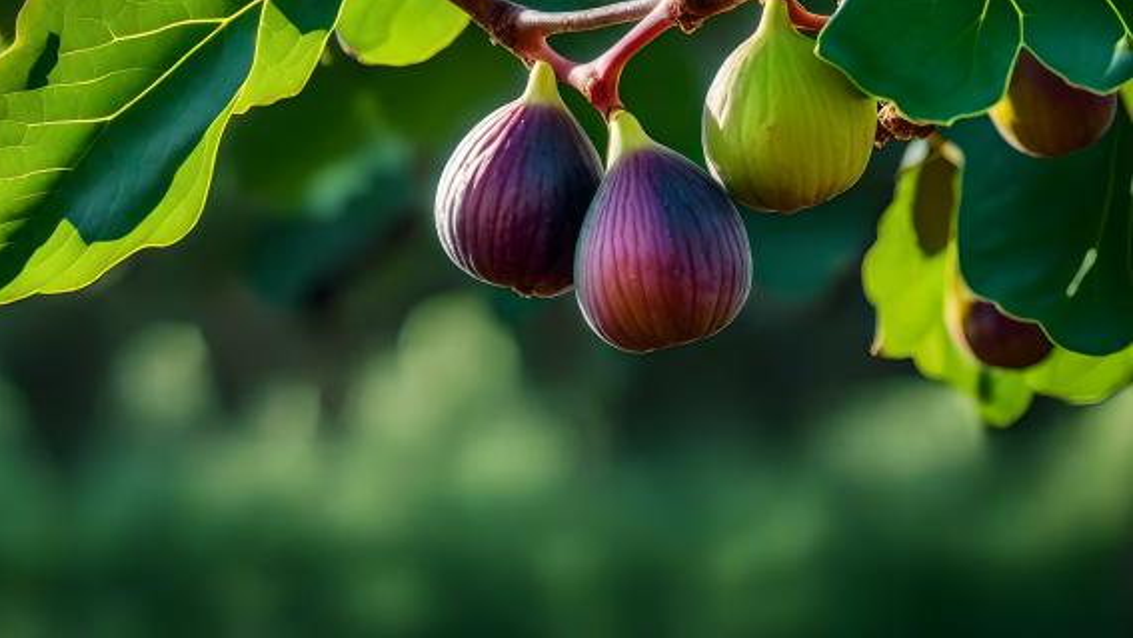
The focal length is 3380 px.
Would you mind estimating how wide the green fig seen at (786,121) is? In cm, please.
4.0

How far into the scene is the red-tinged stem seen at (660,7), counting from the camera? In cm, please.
79.2

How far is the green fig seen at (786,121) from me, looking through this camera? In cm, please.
77.6

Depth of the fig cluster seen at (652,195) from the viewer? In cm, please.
79.4

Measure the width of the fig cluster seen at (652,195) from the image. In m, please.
0.105

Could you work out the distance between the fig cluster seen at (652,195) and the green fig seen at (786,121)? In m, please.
0.039

